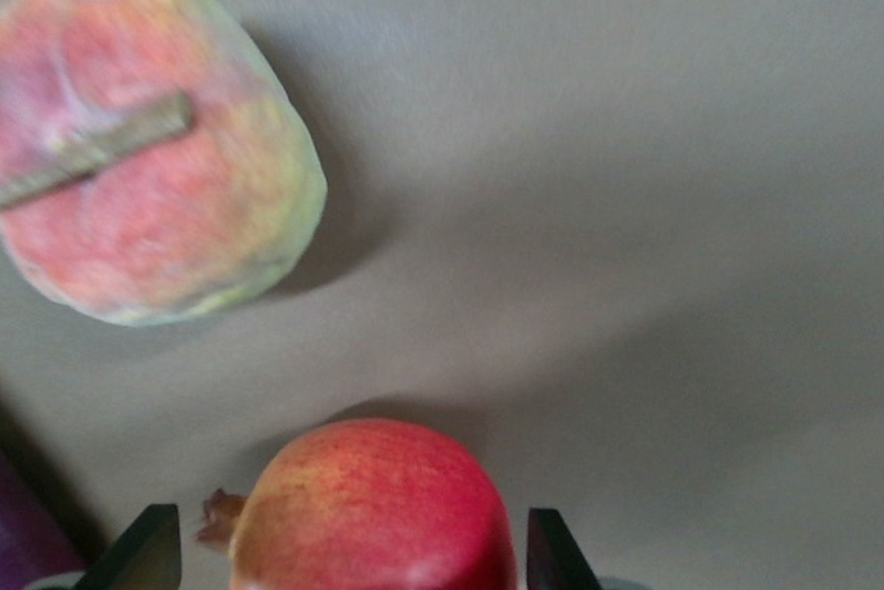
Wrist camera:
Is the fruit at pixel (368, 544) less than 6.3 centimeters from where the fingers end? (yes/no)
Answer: yes
